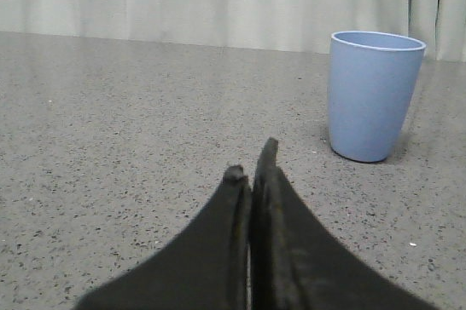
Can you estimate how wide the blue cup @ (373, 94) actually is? It's about 2.7 inches across.
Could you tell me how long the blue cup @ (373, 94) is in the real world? My estimate is 4.9 inches.
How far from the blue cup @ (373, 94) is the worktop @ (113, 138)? It's about 9.2 inches.
